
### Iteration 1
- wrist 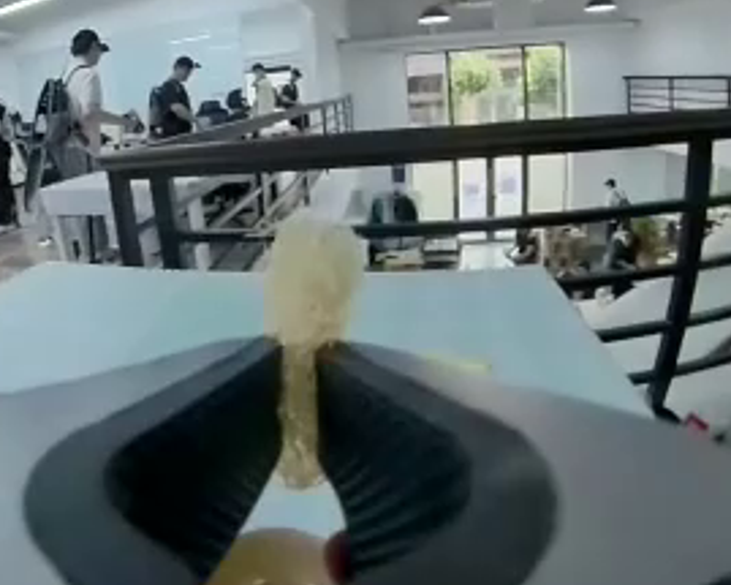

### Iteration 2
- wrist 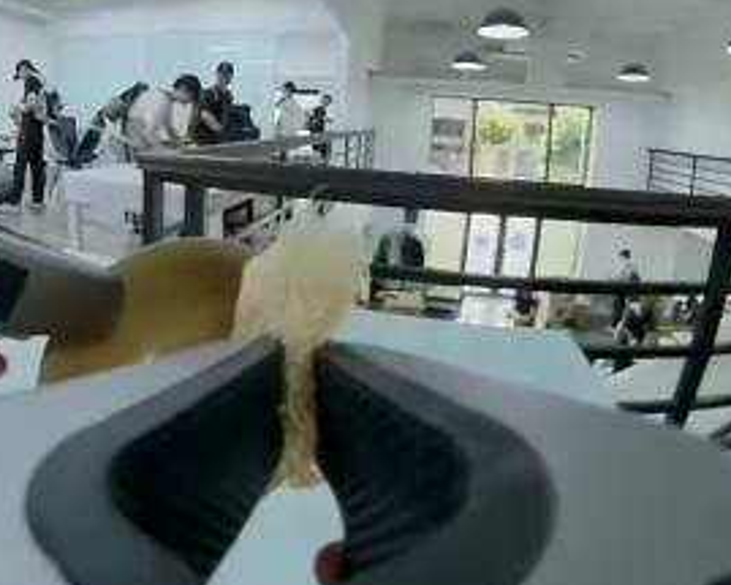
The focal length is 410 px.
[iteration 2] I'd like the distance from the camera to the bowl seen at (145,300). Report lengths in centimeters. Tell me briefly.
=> Maybe 16.0 cm.
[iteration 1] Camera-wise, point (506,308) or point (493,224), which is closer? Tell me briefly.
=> That's point (506,308).
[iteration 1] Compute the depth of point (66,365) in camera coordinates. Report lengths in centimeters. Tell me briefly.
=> It's roughly 56.5 cm from the lens.
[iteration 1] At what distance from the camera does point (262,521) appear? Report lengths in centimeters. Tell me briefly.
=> It's about 38.2 cm away.
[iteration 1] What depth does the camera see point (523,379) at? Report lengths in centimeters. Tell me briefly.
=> That's 53.1 cm.
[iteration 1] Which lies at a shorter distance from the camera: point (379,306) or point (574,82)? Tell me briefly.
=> Point (379,306) is nearer.
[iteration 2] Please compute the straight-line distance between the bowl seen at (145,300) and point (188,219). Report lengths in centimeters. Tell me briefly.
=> I'd say 95.9 cm.
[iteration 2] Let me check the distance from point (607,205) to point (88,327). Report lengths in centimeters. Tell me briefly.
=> I'd say 98.6 cm.
